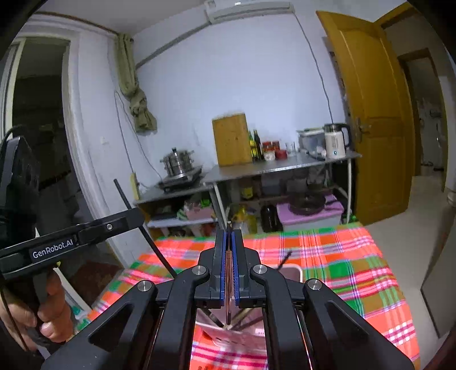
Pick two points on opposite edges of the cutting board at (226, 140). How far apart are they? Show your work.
Physical size ≈ 30.7 cm
Edge pixels: (214, 142), (248, 137)
Size in the image = √((248 − 214)² + (142 − 137)²) = 34 px
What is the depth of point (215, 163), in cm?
164.5
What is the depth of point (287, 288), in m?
0.066
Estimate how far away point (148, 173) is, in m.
1.580
